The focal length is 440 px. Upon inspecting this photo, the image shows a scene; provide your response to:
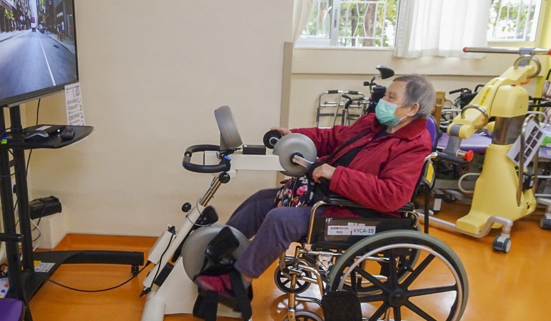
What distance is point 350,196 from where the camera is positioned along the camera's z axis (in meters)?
1.66

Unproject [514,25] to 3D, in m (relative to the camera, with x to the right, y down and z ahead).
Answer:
(2.18, -1.23, 4.06)

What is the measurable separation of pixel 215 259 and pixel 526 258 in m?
2.03

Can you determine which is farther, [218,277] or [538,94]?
[538,94]

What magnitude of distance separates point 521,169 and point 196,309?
7.27 ft

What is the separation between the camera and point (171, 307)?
6.56 ft

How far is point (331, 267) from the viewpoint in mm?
1749

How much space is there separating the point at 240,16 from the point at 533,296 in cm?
212

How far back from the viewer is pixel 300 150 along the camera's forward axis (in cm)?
181

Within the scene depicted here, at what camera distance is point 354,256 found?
1.69 metres

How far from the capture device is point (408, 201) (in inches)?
69.9

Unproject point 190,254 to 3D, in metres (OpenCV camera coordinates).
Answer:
(-0.35, 0.39, 1.86)

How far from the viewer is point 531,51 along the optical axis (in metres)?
2.91

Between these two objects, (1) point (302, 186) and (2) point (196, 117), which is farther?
(2) point (196, 117)

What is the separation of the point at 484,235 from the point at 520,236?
0.32 metres

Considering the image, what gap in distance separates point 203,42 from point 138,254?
117cm

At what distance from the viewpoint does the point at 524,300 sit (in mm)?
2273

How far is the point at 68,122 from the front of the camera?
2064 mm

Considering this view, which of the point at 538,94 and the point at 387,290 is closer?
the point at 387,290

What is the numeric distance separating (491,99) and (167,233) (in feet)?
7.20

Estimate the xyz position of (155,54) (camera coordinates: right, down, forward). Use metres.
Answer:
(-0.65, -0.57, 2.39)

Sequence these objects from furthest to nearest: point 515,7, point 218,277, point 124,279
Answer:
1. point 515,7
2. point 124,279
3. point 218,277

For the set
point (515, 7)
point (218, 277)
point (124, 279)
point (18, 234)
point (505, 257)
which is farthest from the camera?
point (515, 7)
